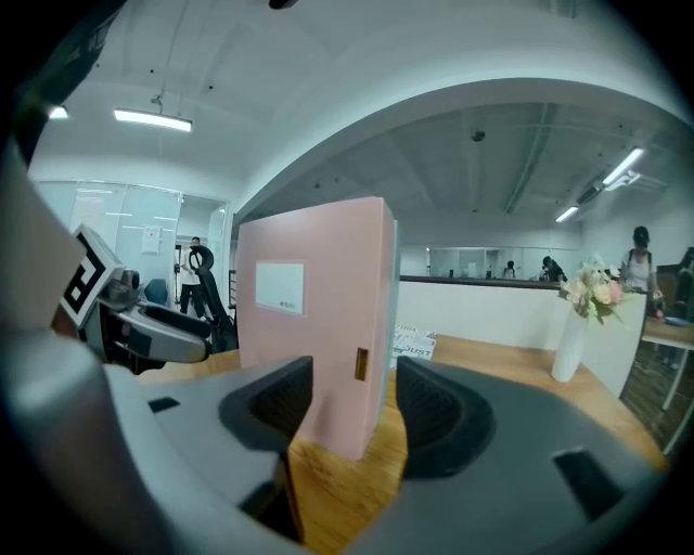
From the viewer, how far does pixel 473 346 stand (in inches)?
19.12

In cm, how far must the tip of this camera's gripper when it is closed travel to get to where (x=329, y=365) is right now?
6.8

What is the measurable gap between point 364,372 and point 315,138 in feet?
6.007

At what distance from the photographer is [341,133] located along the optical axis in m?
1.090

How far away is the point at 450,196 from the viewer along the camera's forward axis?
417.5 centimetres

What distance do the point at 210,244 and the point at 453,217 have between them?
7079 mm

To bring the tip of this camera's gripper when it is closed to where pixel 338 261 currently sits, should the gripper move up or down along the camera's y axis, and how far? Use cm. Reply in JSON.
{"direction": "up", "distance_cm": 6.5}

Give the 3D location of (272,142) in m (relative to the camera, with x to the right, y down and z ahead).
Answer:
(-1.248, -2.021, 1.926)

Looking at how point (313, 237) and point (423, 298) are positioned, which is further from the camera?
point (423, 298)

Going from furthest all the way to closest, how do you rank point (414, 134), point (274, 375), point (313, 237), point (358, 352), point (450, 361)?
point (414, 134)
point (450, 361)
point (313, 237)
point (358, 352)
point (274, 375)

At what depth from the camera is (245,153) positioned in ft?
8.248

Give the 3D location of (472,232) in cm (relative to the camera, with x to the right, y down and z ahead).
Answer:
(397.0, -142.1, 470.2)

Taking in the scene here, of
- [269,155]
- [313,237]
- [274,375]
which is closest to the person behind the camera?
[274,375]

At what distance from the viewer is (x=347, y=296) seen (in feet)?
0.485

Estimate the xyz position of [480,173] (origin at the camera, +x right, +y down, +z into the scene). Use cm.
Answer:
(297.9, -237.5, 288.9)

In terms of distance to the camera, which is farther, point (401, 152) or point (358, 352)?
point (401, 152)

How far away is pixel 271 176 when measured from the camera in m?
1.777

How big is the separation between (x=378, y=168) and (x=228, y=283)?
414.0 cm

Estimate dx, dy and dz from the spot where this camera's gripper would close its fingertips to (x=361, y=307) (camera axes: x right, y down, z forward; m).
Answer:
(0.013, -0.024, 0.036)

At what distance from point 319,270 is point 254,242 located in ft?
0.414

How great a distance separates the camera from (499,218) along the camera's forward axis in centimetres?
413.1

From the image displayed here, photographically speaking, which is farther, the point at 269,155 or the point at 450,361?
the point at 269,155

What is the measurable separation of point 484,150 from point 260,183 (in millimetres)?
4073

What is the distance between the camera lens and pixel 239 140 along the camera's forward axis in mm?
2144

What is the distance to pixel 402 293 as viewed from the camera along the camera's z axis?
0.732 meters

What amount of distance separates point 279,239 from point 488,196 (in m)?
5.731

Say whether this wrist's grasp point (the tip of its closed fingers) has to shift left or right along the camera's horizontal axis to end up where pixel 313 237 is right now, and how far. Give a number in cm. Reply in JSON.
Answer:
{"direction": "left", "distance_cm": 3.5}
